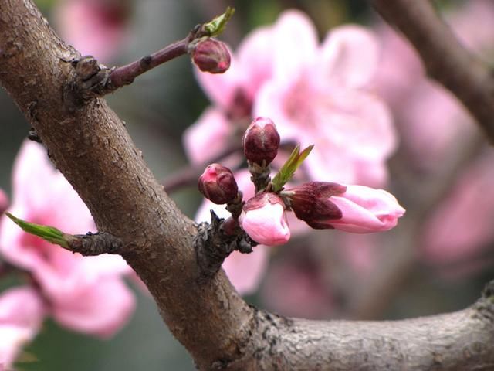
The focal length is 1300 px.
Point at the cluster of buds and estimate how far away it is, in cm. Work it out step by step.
Pixel: (298, 198)
Edge pixels: (205, 171), (397, 222)
Apparent span = √((397 - 205)² + (222 - 171)²) = 199 px
Actual span ≈ 3.0 cm
Distance from the camera = focal length · actual span / apparent span = 1300 · 3.0 / 199 = 19.6 cm
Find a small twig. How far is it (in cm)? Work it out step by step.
Pixel: (124, 75)
Edge pixels: (64, 93), (234, 10)
Apparent span = √((234 - 64)² + (93 - 10)²) = 189 px
Actual span ≈ 2.7 cm
Distance from the camera = focal length · actual span / apparent span = 1300 · 2.7 / 189 = 18.6 cm
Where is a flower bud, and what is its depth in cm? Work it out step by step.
Pixel: (344, 206)
Edge pixels: (292, 200), (403, 214)
Apparent span = √((403 - 292)² + (214 - 200)²) = 112 px
Actual span ≈ 1.7 cm
Distance from the camera = focal length · actual span / apparent span = 1300 · 1.7 / 112 = 19.7 cm
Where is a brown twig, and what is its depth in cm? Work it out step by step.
Pixel: (147, 63)
Edge pixels: (109, 83), (190, 40)
Apparent span = √((190 - 109)² + (83 - 40)²) = 92 px
Actual span ≈ 1.3 cm
Distance from the camera = focal length · actual span / apparent span = 1300 · 1.3 / 92 = 18.4 cm
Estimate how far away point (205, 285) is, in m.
0.205
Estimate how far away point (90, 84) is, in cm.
18.5
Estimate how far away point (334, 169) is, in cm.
29.1
